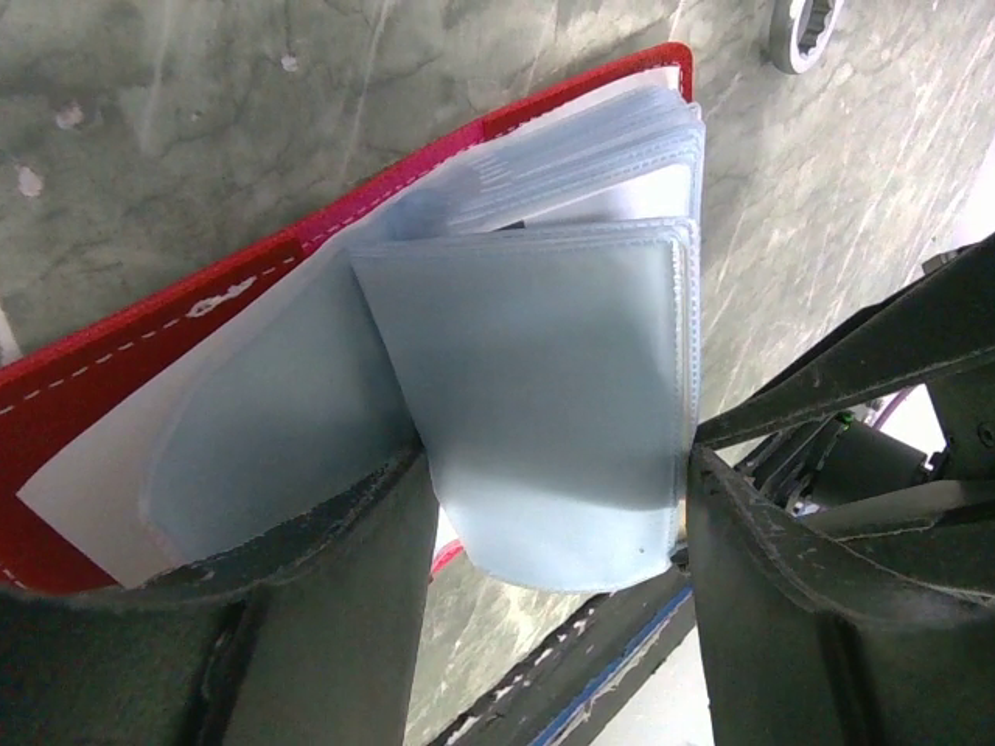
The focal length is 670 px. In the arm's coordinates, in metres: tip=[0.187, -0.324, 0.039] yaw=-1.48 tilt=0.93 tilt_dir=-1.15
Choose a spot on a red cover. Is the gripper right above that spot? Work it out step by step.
Red cover: pixel (11, 418)
Going straight down, the gripper lands at: (566, 455)
Error right in the image ≈ -0.078 m
Error up in the image ≈ 0.045 m
Image right, in the arm's axes = (cos(yaw), sin(yaw)) = (cos(-1.48), sin(-1.48)) = (0.091, -0.996)
Image up, in the arm's axes = (-sin(yaw), cos(yaw)) = (0.996, 0.091)
Move = error right × image right + error up × image up = -0.078 × (0.091, -0.996) + 0.045 × (0.996, 0.091) = (0.038, 0.082) m
Goal = tip + move = (0.187, -0.324) + (0.038, 0.082) = (0.225, -0.242) m
Distance to move = √(0.038² + 0.082²) = 0.090 m
Lined up (within 0.02 m)? 0.090 ≥ 0.02, so no
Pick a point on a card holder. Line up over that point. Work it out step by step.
Card holder: pixel (538, 325)
Going straight down, the gripper lands at: (566, 455)
Error right in the image ≈ -0.015 m
Error up in the image ≈ 0.044 m
Image right, in the arm's axes = (cos(yaw), sin(yaw)) = (cos(-1.48), sin(-1.48)) = (0.091, -0.996)
Image up, in the arm's axes = (-sin(yaw), cos(yaw)) = (0.996, 0.091)
Move = error right × image right + error up × image up = -0.015 × (0.091, -0.996) + 0.044 × (0.996, 0.091) = (0.042, 0.019) m
Goal = tip + move = (0.187, -0.324) + (0.042, 0.019) = (0.229, -0.305) m
Distance to move = √(0.042² + 0.019²) = 0.046 m
Already lined up (within 0.02 m)? 0.046 ≥ 0.02, so no
